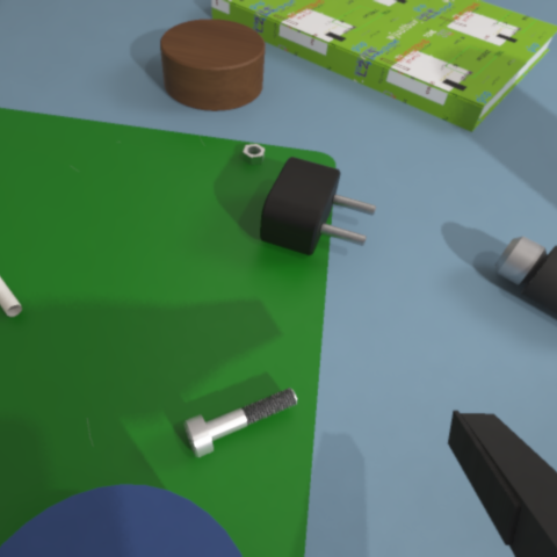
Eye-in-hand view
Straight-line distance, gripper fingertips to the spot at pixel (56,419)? 6.9 centimeters
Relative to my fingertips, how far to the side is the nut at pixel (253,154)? right 0.8 centimeters
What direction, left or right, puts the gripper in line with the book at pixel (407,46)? right
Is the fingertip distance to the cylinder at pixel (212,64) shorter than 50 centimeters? yes
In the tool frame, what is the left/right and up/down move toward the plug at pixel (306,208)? right 2.9 centimeters, up 3.2 centimeters
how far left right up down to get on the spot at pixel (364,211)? right 5.5 centimeters, up 2.7 centimeters
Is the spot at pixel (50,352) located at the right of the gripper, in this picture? no
